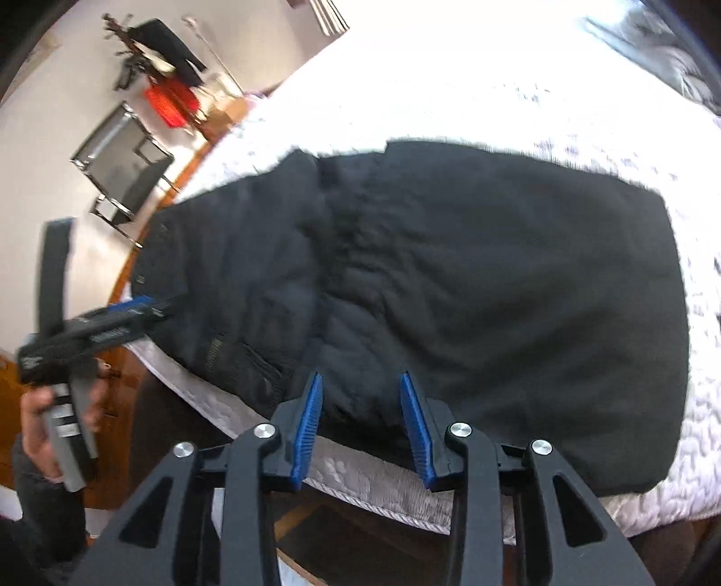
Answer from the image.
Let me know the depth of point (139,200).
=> Roughly 105.2 centimetres
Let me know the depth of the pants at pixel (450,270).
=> Roughly 13.8 centimetres
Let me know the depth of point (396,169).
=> Roughly 17.0 centimetres
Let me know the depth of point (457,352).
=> Roughly 13.0 centimetres
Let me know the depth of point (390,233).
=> Roughly 15.7 centimetres
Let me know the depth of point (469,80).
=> Roughly 32.5 centimetres
